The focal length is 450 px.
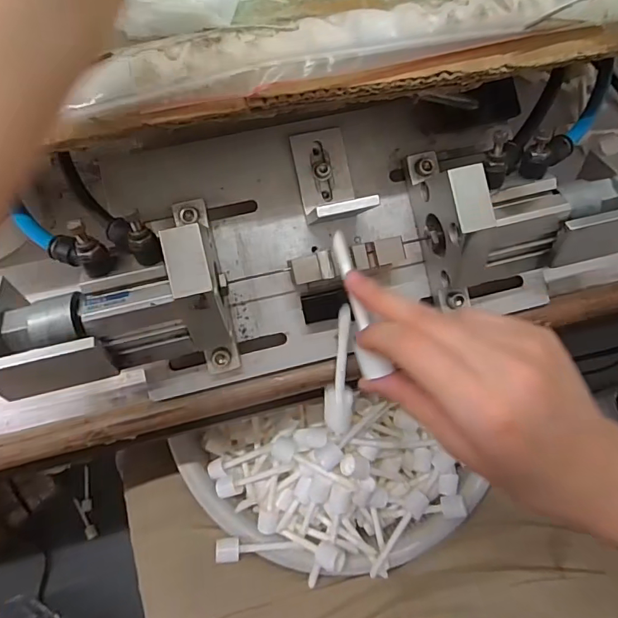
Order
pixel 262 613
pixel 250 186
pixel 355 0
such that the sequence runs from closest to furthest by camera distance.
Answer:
1. pixel 355 0
2. pixel 250 186
3. pixel 262 613

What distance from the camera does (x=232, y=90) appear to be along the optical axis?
18.8cm

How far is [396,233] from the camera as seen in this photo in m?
0.304

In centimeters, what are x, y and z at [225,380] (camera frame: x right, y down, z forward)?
(-5.5, 4.3, 30.6)

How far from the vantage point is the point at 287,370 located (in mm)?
311

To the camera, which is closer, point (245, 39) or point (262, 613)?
point (245, 39)

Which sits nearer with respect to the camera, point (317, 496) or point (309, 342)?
point (309, 342)

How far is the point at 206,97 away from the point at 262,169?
0.336 feet

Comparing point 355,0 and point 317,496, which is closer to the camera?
point 355,0

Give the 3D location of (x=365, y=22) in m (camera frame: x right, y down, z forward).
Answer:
(0.027, -0.136, 0.193)

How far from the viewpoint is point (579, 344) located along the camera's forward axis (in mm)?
488

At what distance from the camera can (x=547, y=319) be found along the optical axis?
32.8 cm

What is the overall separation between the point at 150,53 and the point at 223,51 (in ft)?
0.109

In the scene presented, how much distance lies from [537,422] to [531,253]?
0.394 ft

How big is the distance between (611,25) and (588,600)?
41.7 cm

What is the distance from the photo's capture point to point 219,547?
43.8cm

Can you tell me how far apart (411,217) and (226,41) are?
16.7 centimetres

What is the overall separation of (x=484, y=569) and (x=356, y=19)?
440mm

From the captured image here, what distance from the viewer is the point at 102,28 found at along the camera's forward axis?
118 millimetres

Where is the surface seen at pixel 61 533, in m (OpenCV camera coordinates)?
(-0.479, 0.421, 0.945)

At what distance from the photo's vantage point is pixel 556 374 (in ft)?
0.670

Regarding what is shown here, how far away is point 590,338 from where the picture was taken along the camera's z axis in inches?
18.72

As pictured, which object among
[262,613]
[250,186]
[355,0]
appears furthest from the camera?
[262,613]
